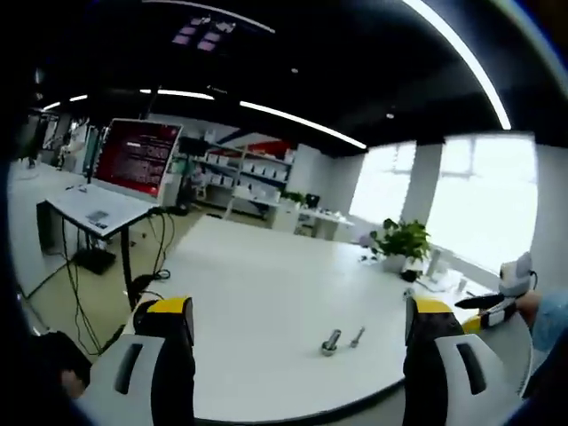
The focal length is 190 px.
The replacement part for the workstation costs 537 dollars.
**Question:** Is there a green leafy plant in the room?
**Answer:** Yes, there is a green leafy plant in the room.

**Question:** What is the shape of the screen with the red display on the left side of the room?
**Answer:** Roughly rectangular

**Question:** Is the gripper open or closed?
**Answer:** The gripper is open.

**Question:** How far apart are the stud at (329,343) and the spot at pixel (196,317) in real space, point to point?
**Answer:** It's about 0.3 m.

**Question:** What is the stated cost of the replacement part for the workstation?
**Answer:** The stated cost of the replacement part is 537 dollars.

